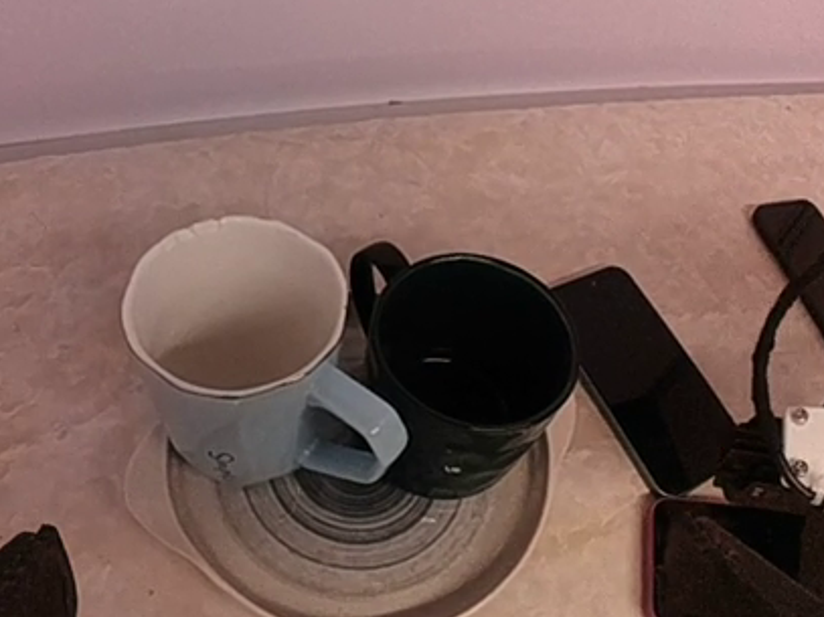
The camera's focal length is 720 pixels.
lateral move to align with the black mug at pixel column 470, row 346:
2.2 inches to the right
sideways offset of the light blue mug at pixel column 237, row 300 from fingertips:
1.9 inches to the left
the black mug at pixel column 470, row 346 axial distance ahead of gripper:
8.5 inches
remaining fingertip advance to the light blue mug at pixel column 237, row 300:
7.6 inches
